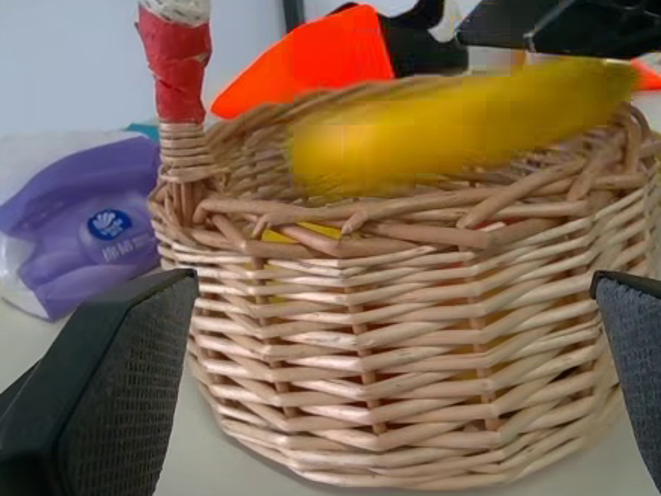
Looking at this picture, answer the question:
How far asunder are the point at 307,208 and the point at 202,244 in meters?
0.04

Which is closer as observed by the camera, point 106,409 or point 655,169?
point 106,409

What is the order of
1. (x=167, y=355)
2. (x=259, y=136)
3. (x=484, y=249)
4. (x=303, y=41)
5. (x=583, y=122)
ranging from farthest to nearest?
(x=303, y=41)
(x=259, y=136)
(x=583, y=122)
(x=484, y=249)
(x=167, y=355)

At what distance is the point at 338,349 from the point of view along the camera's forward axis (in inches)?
7.09

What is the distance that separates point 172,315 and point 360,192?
126 mm

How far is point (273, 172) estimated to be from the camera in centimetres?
31.4

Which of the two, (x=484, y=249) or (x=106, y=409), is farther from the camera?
(x=484, y=249)

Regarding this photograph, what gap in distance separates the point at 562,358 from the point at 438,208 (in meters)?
0.07

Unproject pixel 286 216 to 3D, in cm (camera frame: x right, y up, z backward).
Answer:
(-1.3, 0.9, -17.2)

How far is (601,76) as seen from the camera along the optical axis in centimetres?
18.2

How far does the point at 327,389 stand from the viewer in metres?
0.19

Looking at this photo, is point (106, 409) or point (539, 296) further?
point (539, 296)

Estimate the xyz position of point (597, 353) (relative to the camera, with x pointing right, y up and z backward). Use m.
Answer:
(0.085, -0.034, -0.186)

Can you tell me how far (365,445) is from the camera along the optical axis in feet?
0.62

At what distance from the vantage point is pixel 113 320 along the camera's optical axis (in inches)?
2.91

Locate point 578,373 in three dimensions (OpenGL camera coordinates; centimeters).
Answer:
(8.1, -4.1, -19.2)

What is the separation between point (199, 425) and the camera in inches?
9.62

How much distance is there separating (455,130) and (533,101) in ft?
0.08

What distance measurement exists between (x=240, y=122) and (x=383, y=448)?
174 mm

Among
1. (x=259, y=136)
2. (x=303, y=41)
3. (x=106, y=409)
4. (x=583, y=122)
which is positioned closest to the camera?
(x=106, y=409)

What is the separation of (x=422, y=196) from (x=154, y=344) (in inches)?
3.97

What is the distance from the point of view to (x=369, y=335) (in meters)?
0.17

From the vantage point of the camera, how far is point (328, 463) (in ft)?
0.64
